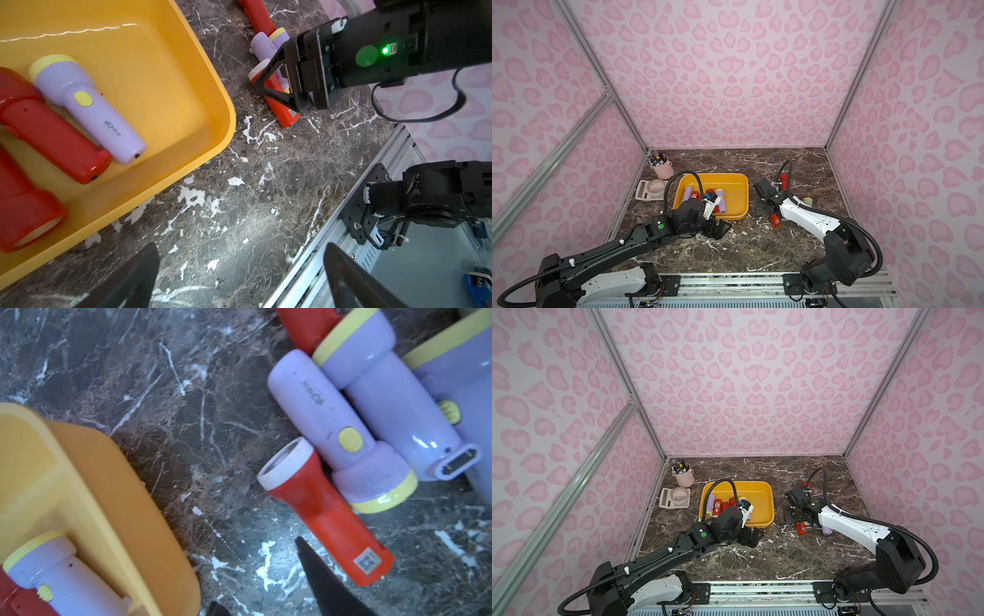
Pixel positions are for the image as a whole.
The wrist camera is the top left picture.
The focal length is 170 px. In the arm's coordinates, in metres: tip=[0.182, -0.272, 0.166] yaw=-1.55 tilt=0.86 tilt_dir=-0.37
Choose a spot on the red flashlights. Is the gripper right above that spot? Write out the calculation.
Red flashlights: at (52, 134)
Spot straight below the gripper: (195, 227)
Gap right in the image ~ -0.147 m
Gap up in the image ~ 0.088 m
Image right, in the arm's axes = (cos(yaw), sin(yaw)) = (cos(-1.55), sin(-1.55)) = (0.021, -1.000)
Image up, in the arm's axes = (-sin(yaw), cos(yaw)) = (1.000, 0.021)
Move = gap right * image right + gap up * image up = -0.147 * (0.021, -1.000) + 0.088 * (1.000, 0.021) = (0.085, 0.149) m
Target = tip + move = (0.182, -0.272) + (0.085, 0.149) = (0.267, -0.123) m
Length of the move = sqrt(0.085**2 + 0.149**2) = 0.172 m
Lined up (within 0.02 m)? 0.172 >= 0.02, so no
